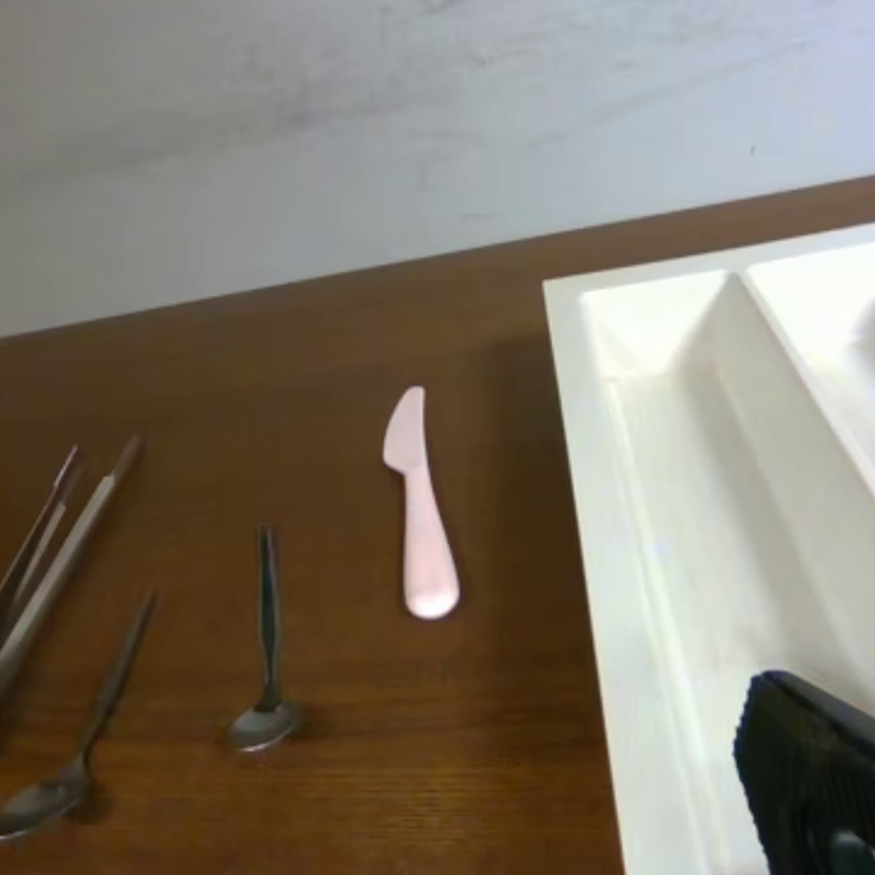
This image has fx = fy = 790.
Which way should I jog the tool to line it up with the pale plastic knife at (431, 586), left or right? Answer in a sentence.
From the hand's current position, the pale plastic knife at (431, 586) is to the right.
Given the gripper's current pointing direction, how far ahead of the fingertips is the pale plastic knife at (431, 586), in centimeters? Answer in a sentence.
The forward offset of the pale plastic knife at (431, 586) from the gripper's fingertips along the approach axis is 18.9 centimeters.
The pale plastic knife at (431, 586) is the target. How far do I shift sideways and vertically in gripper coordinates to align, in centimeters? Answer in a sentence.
Aligning the claw with the pale plastic knife at (431, 586) in the gripper's frame takes 2.4 centimeters to the right and 12.1 centimeters down.
